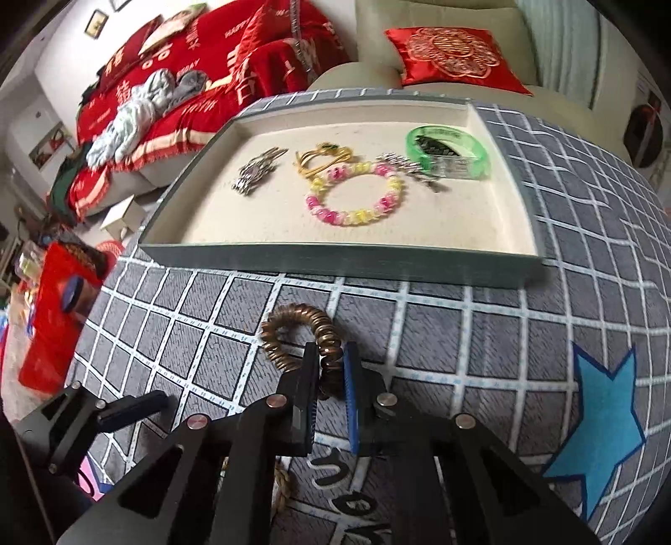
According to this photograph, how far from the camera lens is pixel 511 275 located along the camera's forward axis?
0.118 metres

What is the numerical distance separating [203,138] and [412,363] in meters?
1.076

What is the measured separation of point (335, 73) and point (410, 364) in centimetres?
75.8

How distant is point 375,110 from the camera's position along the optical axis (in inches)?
9.16

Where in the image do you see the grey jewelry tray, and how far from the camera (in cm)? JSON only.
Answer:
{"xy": [335, 260], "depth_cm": 14.1}

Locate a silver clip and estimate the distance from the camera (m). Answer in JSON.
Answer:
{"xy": [256, 172], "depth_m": 0.214}

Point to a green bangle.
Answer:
(448, 146)

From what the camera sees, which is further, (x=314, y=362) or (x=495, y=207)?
(x=495, y=207)

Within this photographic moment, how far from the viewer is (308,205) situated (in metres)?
0.182

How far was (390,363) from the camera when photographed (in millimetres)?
128

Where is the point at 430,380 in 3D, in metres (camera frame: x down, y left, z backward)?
(0.048, -0.052, -0.119)

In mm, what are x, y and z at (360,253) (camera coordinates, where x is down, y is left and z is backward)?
(-17, -16, -130)

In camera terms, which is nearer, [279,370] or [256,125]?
[279,370]

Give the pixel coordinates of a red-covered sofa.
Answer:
(176, 63)

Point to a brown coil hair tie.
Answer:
[300,335]

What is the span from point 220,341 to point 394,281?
115 millimetres

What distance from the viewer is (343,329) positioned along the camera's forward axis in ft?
0.468

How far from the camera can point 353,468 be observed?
4.13 inches

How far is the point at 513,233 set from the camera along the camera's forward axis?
0.139m

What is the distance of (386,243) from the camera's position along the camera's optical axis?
162mm

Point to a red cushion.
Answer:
(453, 50)

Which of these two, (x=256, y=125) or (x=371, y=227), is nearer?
(x=371, y=227)

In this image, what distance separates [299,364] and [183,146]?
3.635 feet
